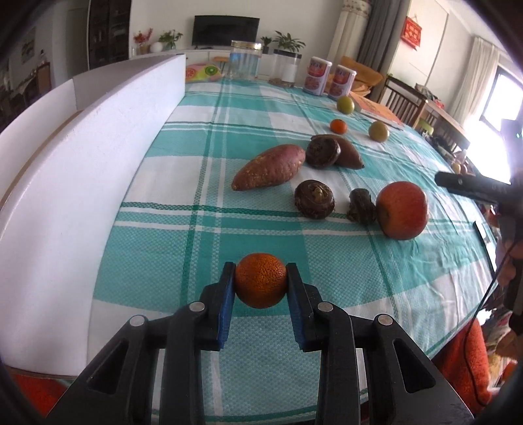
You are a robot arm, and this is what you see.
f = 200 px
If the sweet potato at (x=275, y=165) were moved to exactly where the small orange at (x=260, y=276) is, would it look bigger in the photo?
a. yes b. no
a
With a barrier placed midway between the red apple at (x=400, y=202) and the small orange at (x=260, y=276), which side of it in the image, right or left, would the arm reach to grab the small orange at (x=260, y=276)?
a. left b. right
a
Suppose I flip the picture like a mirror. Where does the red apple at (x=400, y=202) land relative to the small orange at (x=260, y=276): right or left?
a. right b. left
b
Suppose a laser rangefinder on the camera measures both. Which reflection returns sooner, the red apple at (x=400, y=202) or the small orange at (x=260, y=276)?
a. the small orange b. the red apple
a
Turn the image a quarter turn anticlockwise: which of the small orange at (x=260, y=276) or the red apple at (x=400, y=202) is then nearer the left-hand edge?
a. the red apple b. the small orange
a
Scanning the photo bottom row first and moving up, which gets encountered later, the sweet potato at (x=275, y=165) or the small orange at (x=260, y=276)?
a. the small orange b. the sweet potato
b
